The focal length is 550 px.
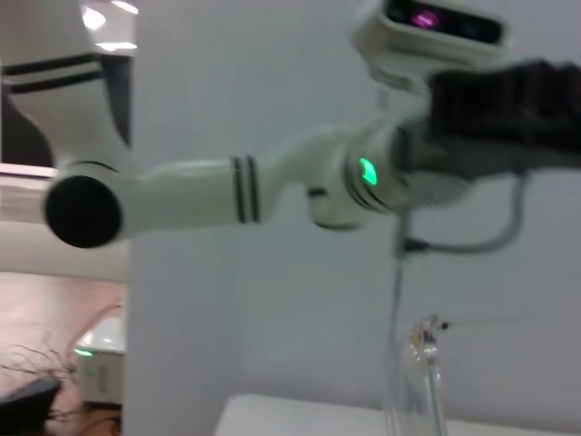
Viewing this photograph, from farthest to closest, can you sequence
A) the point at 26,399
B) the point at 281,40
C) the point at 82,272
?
the point at 82,272 → the point at 26,399 → the point at 281,40

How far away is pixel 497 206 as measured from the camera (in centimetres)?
68.9

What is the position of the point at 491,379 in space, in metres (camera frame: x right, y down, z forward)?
(0.254, 0.209, 0.723)

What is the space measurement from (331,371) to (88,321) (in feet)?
5.50

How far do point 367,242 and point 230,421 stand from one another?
0.28 metres

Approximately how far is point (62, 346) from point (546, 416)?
67.63 inches

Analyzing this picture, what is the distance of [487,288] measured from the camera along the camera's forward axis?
70.6 centimetres

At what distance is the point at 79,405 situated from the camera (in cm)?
154.4

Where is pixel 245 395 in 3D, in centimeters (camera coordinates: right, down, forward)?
(-6.8, 23.5, 73.6)

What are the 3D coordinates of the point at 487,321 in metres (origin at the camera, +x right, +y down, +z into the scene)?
(0.246, 0.131, 0.712)

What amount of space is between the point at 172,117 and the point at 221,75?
0.260ft

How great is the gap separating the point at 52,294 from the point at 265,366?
1902 mm

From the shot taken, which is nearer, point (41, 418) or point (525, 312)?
point (525, 312)

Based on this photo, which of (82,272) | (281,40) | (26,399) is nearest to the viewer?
(281,40)

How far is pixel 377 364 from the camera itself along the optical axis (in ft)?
2.37

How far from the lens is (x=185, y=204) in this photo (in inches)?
18.66

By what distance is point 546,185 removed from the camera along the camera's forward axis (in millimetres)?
684

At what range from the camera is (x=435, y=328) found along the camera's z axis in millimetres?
715

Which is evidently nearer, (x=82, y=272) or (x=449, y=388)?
(x=449, y=388)

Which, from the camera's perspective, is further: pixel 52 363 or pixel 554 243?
pixel 52 363

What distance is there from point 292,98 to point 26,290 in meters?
2.10

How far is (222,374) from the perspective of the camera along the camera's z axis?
734mm

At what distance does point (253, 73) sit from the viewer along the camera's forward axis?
0.67 meters
